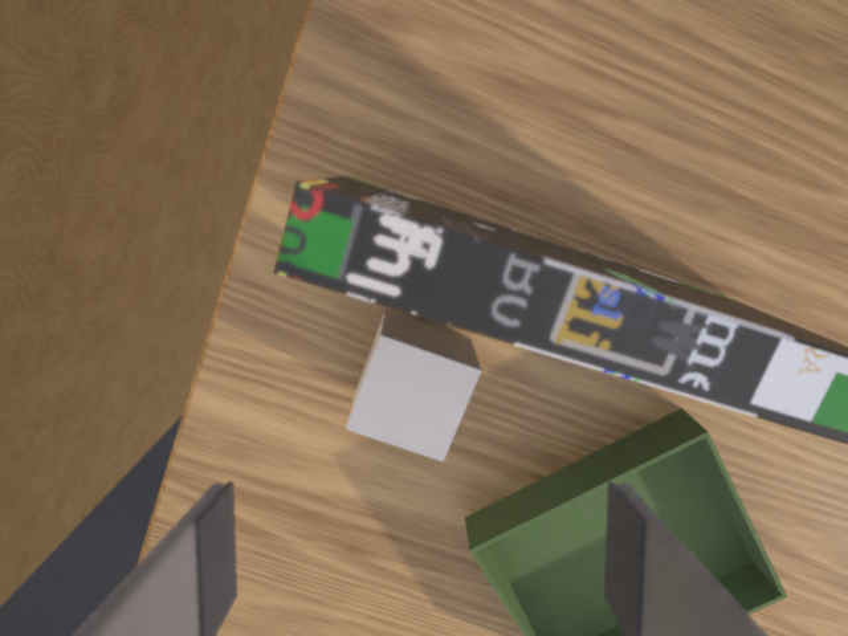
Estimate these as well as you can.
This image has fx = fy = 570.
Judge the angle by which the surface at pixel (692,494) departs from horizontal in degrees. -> around 0°
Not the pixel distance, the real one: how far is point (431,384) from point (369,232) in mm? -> around 77 millimeters
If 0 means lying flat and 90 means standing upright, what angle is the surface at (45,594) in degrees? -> around 0°
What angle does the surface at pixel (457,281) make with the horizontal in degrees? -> around 0°
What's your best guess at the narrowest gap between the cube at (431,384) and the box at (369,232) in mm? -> around 22 millimeters
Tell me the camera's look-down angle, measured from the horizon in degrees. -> around 75°
